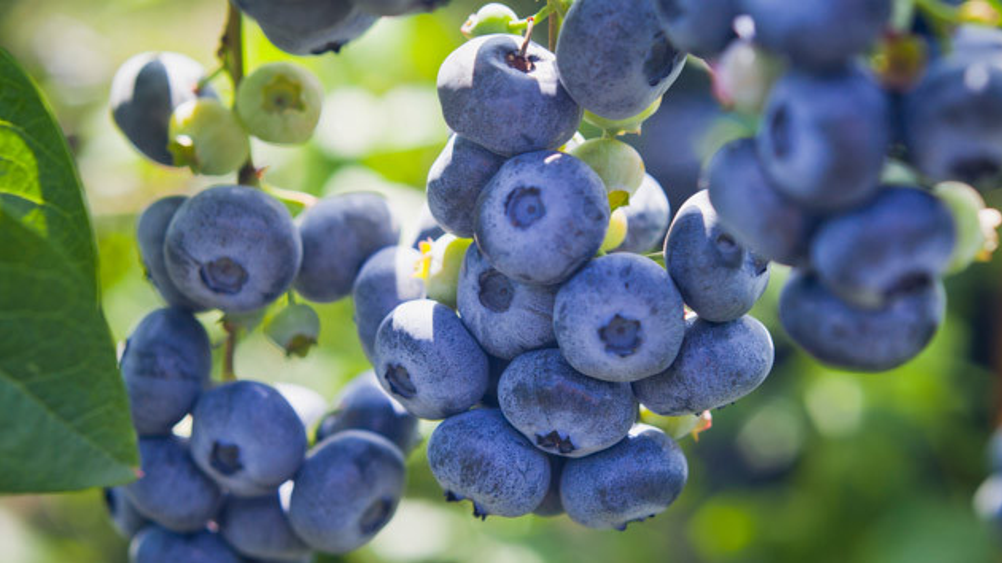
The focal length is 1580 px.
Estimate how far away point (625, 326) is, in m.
0.170
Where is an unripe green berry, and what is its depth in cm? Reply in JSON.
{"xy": [280, 102], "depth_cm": 20.3}
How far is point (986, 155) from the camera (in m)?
0.142
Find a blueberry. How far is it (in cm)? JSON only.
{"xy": [861, 325], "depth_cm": 15.0}
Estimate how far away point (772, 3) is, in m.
0.143
